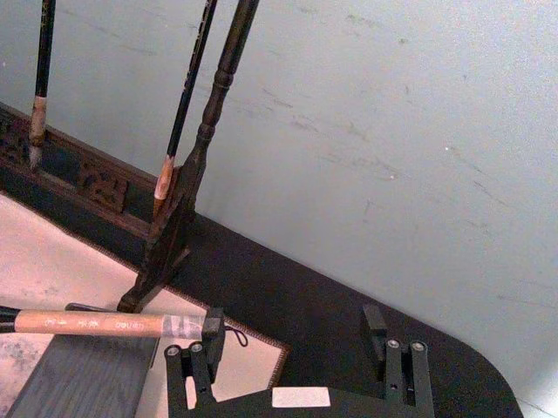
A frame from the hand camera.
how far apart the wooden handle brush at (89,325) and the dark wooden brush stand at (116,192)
Roughly 13.5 cm.

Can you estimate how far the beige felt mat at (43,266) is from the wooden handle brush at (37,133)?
approx 11.6 cm

